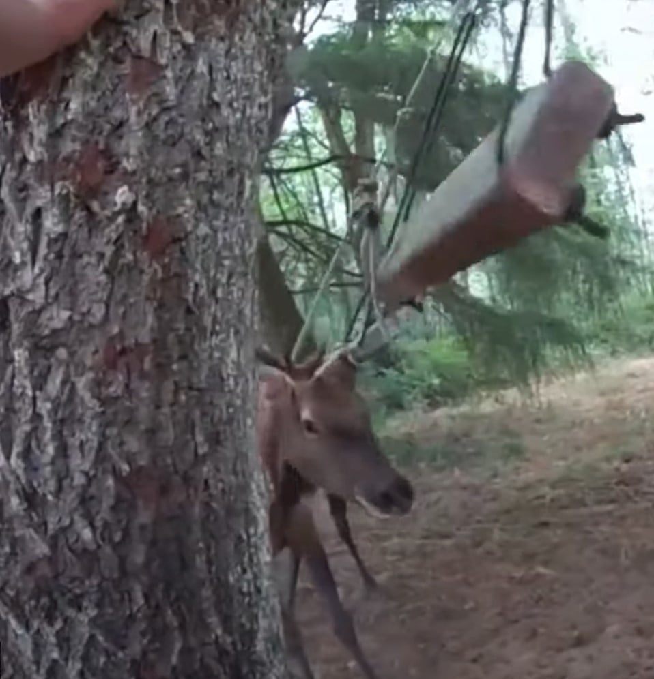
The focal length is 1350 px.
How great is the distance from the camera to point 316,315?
3.00m

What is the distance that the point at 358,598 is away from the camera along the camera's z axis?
2592 millimetres

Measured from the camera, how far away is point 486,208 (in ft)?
4.97

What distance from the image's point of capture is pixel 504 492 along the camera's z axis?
3.27 meters

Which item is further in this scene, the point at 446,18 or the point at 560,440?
the point at 560,440

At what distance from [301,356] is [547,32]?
1339 millimetres

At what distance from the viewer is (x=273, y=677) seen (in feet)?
4.08

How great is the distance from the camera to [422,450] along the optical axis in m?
3.54

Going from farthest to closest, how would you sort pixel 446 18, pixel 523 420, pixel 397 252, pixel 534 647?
pixel 523 420
pixel 446 18
pixel 534 647
pixel 397 252

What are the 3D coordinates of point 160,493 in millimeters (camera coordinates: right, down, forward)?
(-143, 133, 1165)

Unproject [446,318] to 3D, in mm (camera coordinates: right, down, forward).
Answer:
(271, -49, 3059)

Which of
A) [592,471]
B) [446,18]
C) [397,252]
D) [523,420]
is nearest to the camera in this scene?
[397,252]

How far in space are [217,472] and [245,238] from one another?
211 millimetres

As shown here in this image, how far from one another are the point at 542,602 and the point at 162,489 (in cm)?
138

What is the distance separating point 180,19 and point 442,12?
1.85 metres

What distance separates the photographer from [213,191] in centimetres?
116

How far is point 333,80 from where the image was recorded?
112 inches

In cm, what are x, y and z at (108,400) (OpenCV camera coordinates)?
(-18, 5, 114)

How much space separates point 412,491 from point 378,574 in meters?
0.53

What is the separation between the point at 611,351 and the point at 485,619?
7.68 ft

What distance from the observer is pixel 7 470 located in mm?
1159

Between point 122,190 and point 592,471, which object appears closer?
point 122,190

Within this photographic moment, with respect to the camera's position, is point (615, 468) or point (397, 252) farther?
point (615, 468)
